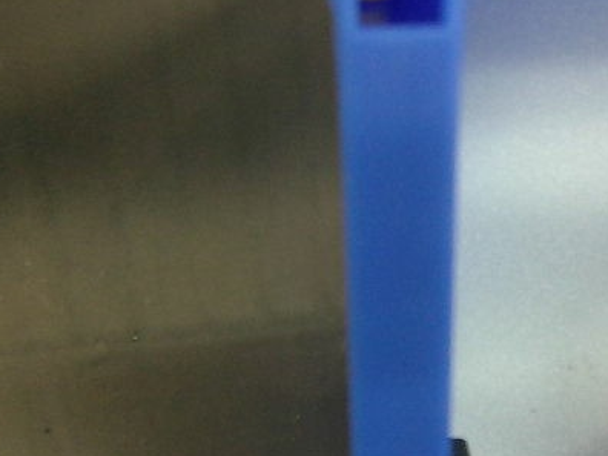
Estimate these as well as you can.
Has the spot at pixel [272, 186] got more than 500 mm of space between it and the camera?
No
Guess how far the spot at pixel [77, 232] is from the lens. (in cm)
Approximately 21.8 cm
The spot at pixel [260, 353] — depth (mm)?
Approximately 233 mm
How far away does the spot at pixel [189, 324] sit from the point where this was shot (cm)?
Approximately 22.8 cm
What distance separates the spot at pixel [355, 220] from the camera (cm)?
Approximately 7.6 cm
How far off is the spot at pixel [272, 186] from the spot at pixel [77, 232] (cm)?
Approximately 6.0 cm
